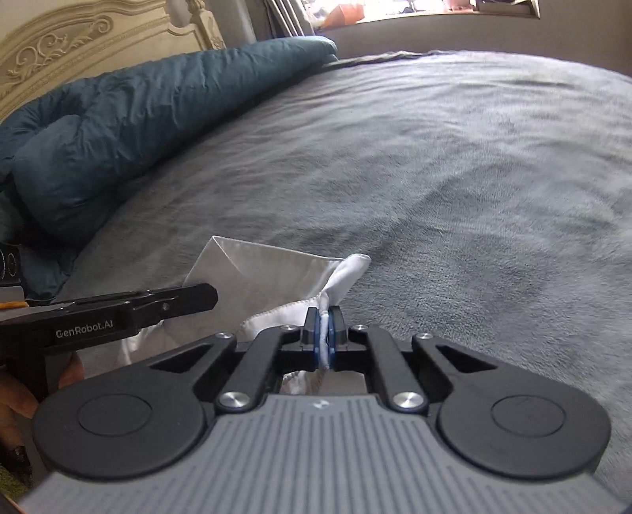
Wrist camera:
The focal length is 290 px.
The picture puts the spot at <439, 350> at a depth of 81 mm.
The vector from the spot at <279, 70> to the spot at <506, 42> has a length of 1264 mm.
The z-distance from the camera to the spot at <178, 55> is 791 mm.
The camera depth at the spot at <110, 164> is 549 mm.
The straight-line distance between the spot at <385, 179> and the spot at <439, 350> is 301 mm.
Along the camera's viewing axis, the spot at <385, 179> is 356 mm out.
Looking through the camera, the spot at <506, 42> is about 1066 mm away.
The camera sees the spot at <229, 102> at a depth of 753 mm.
